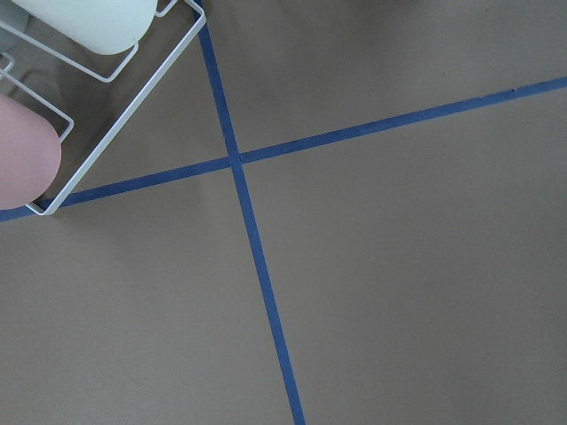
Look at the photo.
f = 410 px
What is the depth value of the spot at (336, 356)? -> approx. 38.3cm
How far from the camera would you say the spot at (361, 211) is? -> approx. 38.1cm
is the spot at (34, 175) more distant from the lens than the spot at (318, 403) -> nope
distance camera the spot at (77, 84) -> approx. 36.6cm
Depth reading at the spot at (194, 107)? -> approx. 37.2cm
What's the depth of the spot at (25, 353) in this frame? -> approx. 37.1cm
How far apart are the spot at (34, 175) and the spot at (318, 403) in real space, point to point? -> approx. 30.6cm
